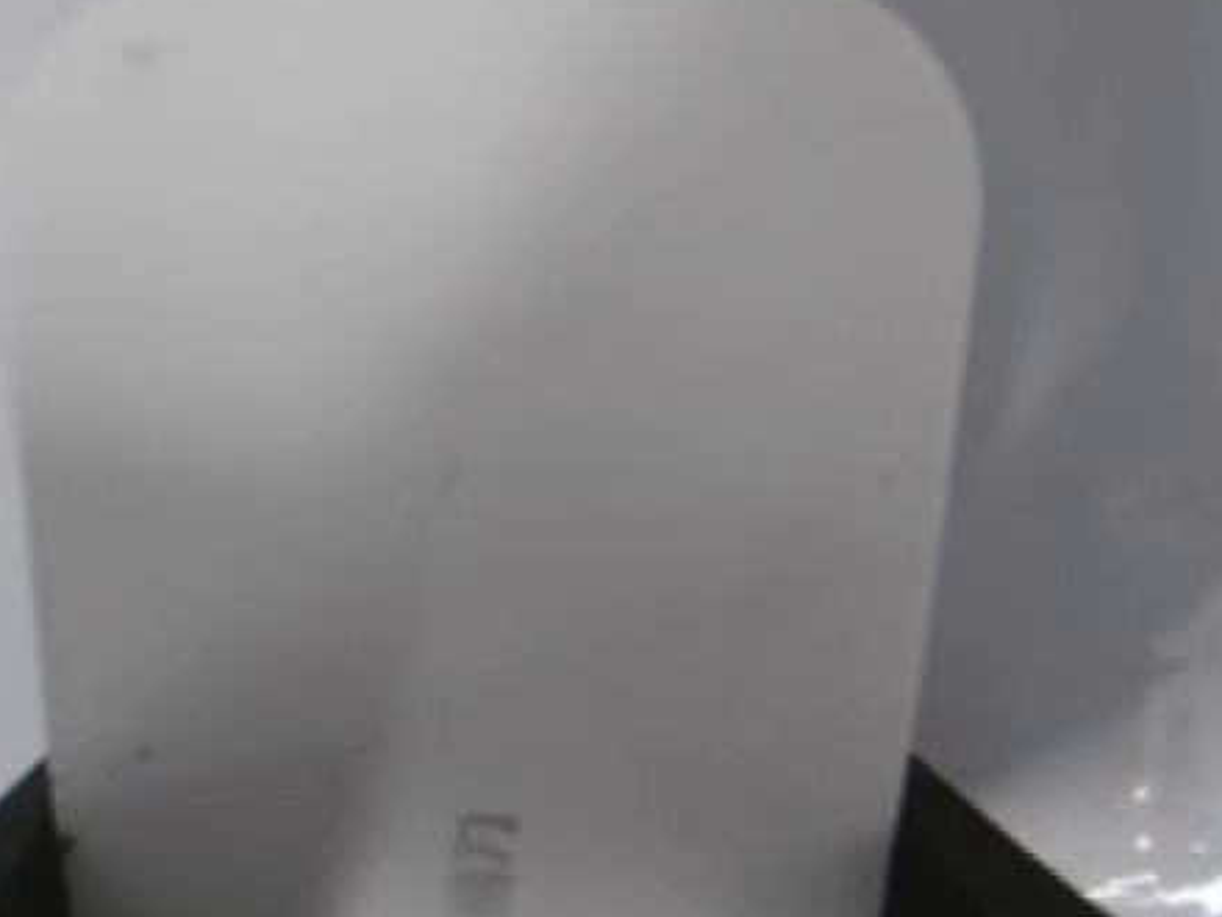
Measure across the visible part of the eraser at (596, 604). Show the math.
Real size ≈ 6.2 cm
Opposite edges: (40, 604), (928, 604)
Size in pixels = 928 - 40 = 888 px
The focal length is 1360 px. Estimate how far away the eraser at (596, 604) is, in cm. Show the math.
Distance from the camera = focal length * real size / size in pixels = 1360 * 6.2 / 888 = 9.5 cm
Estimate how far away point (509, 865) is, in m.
0.101
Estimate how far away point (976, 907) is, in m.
0.088
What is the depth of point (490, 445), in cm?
9.1
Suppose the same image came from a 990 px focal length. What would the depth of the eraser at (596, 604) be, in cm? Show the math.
Distance from the camera = focal length * real size / size in pixels = 990 * 6.2 / 888 = 6.9 cm
